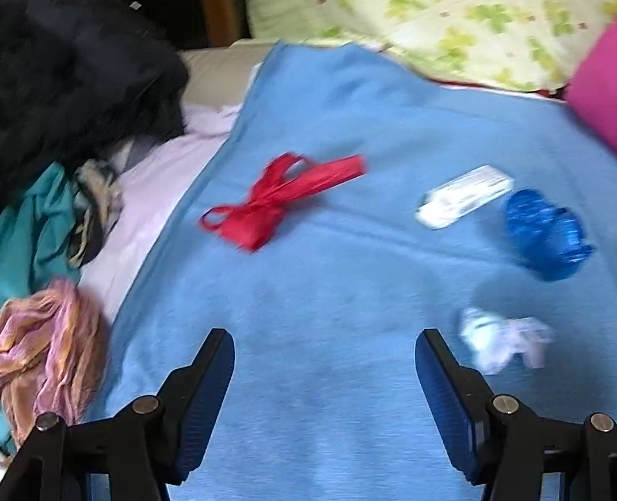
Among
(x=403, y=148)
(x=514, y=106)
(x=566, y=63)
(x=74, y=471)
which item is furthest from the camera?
(x=566, y=63)

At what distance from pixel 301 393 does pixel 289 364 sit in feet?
0.086

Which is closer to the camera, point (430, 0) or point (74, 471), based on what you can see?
point (74, 471)

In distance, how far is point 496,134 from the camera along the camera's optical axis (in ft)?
1.590

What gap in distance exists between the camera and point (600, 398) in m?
0.199

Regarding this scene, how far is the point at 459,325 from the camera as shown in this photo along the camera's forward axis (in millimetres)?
276

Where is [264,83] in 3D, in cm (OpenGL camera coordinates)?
(-8.2, 30.1, -58.7)

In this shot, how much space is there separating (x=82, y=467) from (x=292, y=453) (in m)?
0.196

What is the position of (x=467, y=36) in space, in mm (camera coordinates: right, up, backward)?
(391, 535, -699)

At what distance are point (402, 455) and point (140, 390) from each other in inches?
8.58

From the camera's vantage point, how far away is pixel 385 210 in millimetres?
383

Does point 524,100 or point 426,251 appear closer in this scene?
point 426,251

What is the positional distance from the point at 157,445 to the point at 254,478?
19.5cm

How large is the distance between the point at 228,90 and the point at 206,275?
448 mm

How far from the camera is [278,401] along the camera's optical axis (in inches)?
9.87

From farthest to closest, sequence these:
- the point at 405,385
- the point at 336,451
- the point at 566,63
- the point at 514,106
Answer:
the point at 566,63 → the point at 514,106 → the point at 405,385 → the point at 336,451

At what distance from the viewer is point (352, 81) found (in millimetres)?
580

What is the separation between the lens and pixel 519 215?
290 millimetres

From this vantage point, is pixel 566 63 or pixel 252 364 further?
pixel 566 63

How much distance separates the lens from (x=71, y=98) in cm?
39.0

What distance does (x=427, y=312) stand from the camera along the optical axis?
0.288 meters

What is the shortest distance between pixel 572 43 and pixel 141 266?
3.507ft

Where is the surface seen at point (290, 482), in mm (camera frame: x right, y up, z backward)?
(-14, -165, -212)
